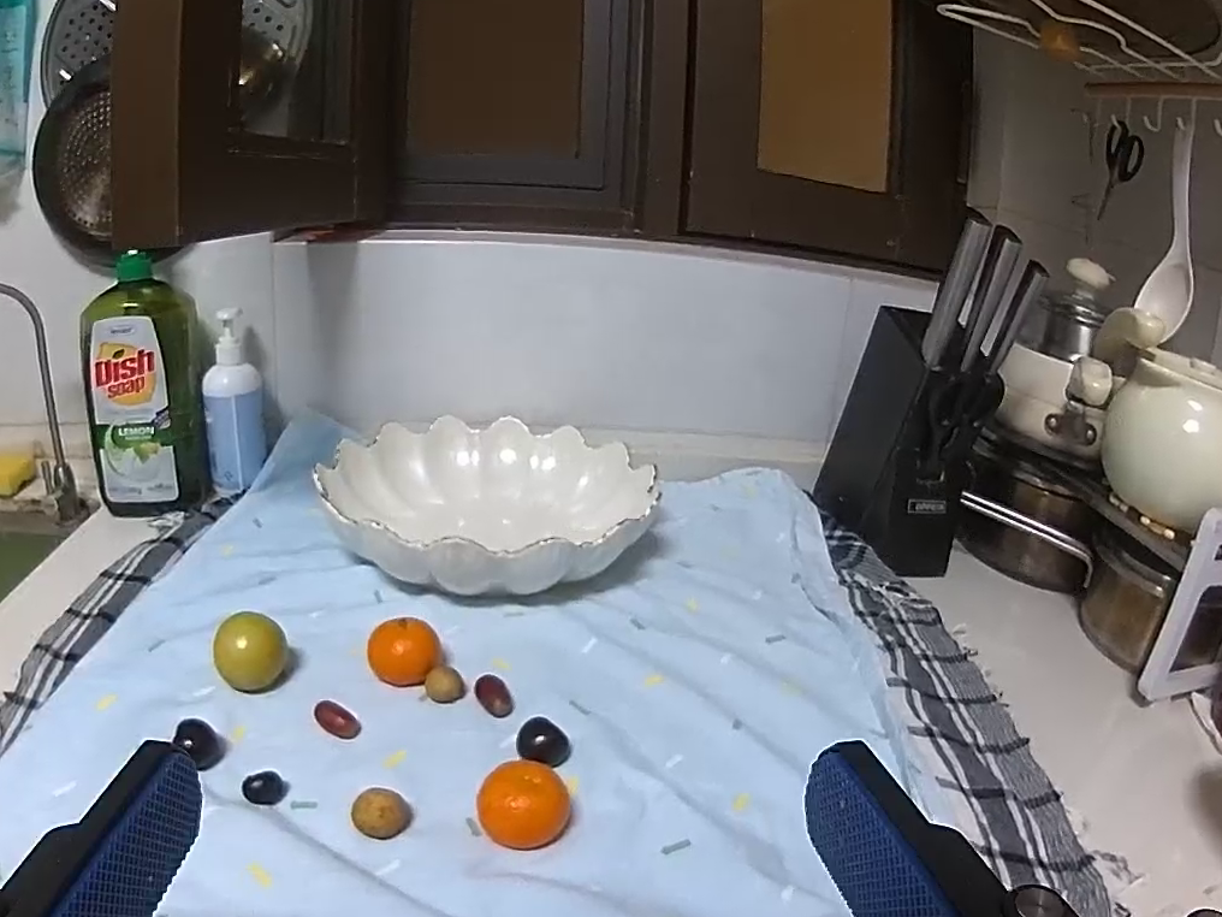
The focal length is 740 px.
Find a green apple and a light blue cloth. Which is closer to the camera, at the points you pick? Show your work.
Green apple: pixel (250, 650), depth: about 42.6 cm
Light blue cloth: pixel (494, 900), depth: about 30.6 cm
Compare the depths: 30.6 < 42.6
Closer to the camera: light blue cloth
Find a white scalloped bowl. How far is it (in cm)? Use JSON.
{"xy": [488, 496], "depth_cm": 70.5}
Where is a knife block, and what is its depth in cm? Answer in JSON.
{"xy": [915, 442], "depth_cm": 57.0}
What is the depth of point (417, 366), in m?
0.73
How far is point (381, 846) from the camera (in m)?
0.34
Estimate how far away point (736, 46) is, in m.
0.64
